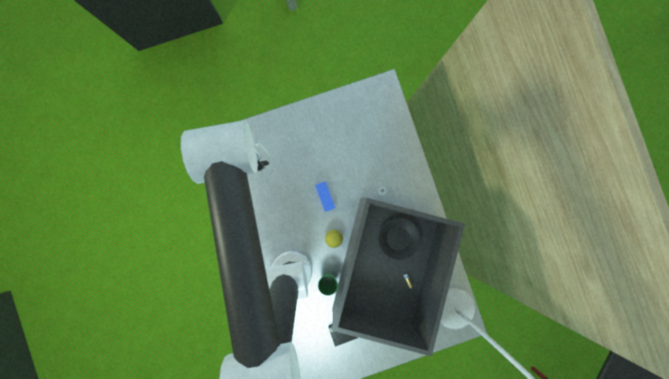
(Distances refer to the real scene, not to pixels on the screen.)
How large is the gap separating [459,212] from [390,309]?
2.435 feet

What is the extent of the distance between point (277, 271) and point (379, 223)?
410 millimetres

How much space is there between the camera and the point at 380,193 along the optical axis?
4.141 feet

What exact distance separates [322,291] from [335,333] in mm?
165

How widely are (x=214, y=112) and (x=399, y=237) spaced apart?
4.865 feet

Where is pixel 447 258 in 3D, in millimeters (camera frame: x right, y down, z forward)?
(343, 209, 1085)

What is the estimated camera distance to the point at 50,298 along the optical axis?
2.140m

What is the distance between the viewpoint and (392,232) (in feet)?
4.151

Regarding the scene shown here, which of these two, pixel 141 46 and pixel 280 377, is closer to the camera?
pixel 280 377

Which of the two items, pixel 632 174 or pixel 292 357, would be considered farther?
pixel 632 174

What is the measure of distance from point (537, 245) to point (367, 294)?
0.586 meters

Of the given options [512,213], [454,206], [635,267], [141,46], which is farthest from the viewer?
[141,46]

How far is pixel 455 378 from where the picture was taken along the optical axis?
2.162m

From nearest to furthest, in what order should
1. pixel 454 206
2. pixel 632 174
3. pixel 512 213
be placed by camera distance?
1. pixel 632 174
2. pixel 512 213
3. pixel 454 206

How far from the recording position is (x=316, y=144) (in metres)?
1.278

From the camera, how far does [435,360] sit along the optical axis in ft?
7.098

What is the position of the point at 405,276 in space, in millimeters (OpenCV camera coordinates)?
(247, 305, 1253)

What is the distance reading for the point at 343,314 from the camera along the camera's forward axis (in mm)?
1177

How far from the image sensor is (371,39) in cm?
221.8

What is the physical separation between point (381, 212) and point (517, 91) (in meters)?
0.563

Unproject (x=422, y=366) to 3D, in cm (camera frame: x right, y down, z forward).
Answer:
(53.2, 107.0, 216.1)

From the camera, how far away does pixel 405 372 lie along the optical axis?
2159 millimetres
